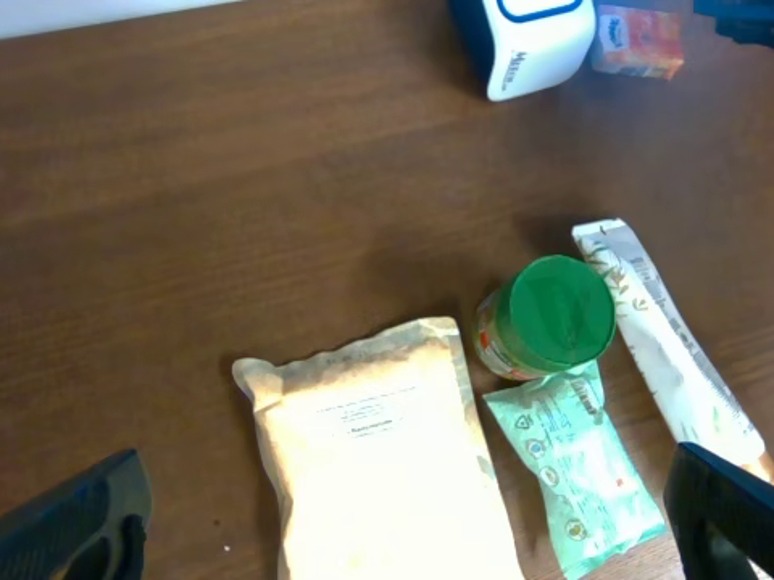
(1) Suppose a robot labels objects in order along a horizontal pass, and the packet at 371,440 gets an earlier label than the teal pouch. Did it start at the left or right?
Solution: left
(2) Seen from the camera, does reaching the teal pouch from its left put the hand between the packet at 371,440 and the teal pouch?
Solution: yes
